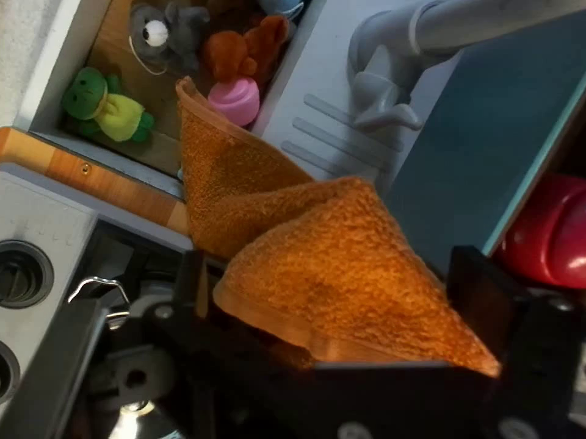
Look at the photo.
Q1. What is the distance between the camera and the point at (568, 216), in cm? Leave out the unit.
A1. 19.6

Q2. In the actual world, the point at (568, 216) is how far from the point at (226, 62), in cm? Leave out the unit.
A2. 24.4

Q3. From the camera, how far is the point at (422, 305), in cm? Leave out the unit.
A3. 14.2

Q4. distance from camera to the point at (126, 37), in cm? Leave out the unit.
A4. 34.5

Q5. If I drew a straight line from the point at (422, 305) to the point at (508, 116), how long would it be, in cm? Leave out the unit.
A5. 10.4

Q6. Estimate the camera's range to the point at (71, 322). Use cm. Leave out the unit.
A6. 10.2

Q7. How far from the camera would you say the point at (226, 62) is, in cm? Leave out the unit.
A7. 33.4

